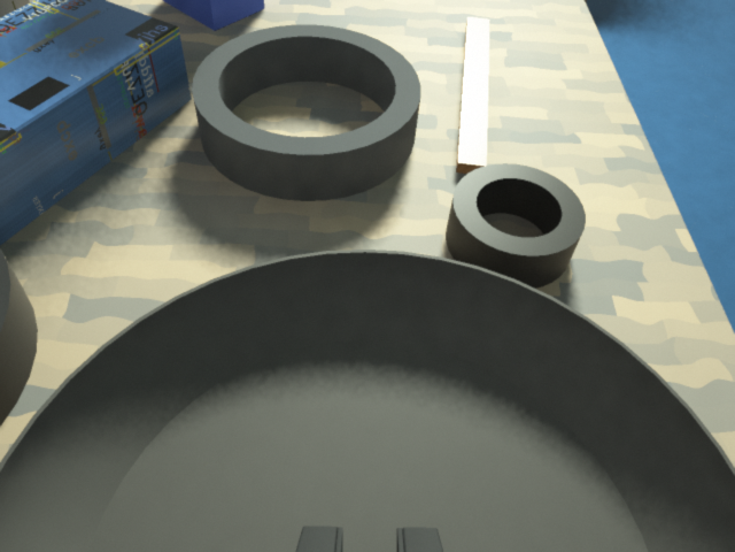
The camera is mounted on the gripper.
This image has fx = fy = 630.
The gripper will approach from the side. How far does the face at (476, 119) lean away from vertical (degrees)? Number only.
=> 90
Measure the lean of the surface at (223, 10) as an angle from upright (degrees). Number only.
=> 0
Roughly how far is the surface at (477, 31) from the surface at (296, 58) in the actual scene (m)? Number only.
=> 0.106
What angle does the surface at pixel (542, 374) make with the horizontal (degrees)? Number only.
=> 33
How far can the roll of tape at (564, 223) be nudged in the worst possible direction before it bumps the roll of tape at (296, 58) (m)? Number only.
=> 0.033
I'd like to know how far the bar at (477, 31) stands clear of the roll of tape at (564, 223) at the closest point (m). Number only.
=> 0.014
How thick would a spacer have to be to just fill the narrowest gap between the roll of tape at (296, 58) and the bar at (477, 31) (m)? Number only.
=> 0.020
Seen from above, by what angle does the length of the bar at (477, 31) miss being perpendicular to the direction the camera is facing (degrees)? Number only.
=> 82
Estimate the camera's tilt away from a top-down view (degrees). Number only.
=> 40
